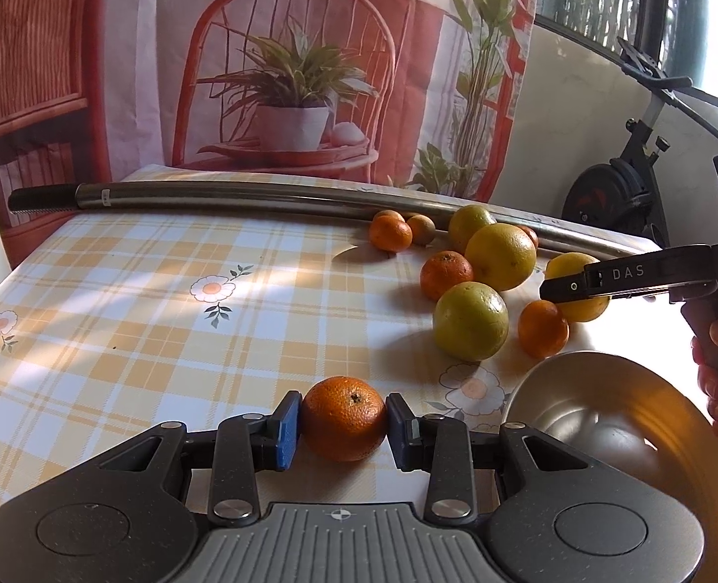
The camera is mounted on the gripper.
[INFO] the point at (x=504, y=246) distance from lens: 25.9cm
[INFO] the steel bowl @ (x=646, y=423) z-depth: 18.0cm
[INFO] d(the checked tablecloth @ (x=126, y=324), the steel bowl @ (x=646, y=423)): 34.3cm
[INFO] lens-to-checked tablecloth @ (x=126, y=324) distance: 19.4cm
